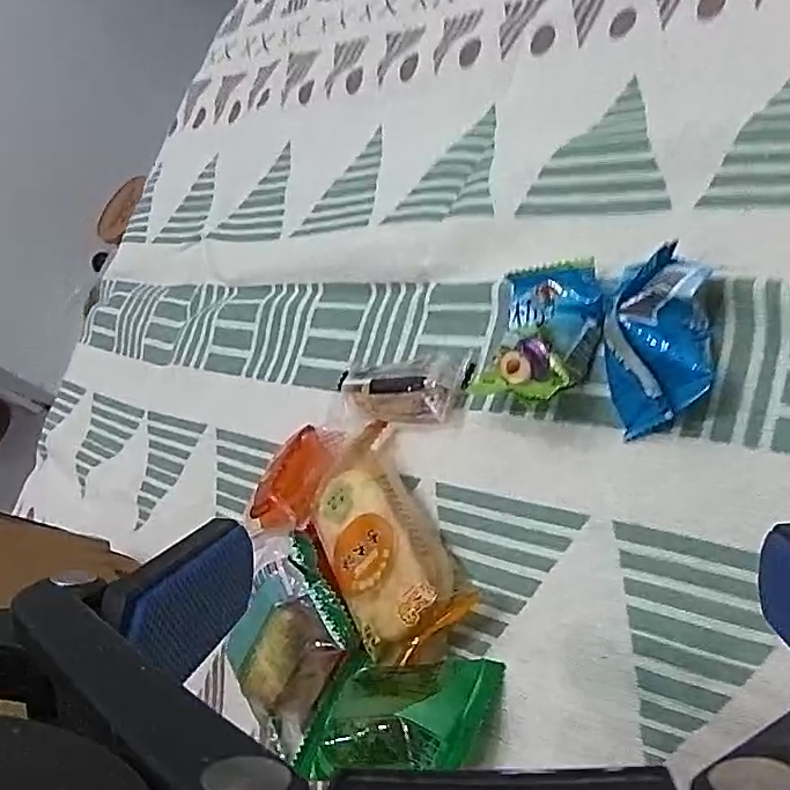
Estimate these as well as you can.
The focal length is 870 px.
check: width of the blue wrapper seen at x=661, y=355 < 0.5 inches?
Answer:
No
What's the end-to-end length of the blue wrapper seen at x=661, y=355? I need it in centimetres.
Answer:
5.6 centimetres
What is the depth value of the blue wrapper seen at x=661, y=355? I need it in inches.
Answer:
9.9 inches
